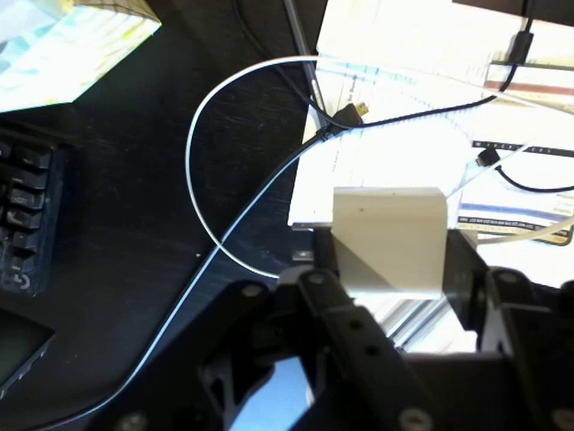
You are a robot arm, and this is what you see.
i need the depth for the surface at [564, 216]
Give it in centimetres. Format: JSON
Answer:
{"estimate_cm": 39.5}
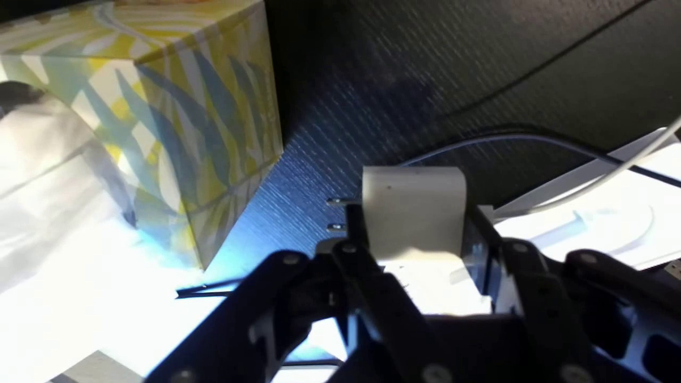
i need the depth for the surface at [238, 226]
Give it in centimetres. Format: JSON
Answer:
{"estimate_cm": 36.0}
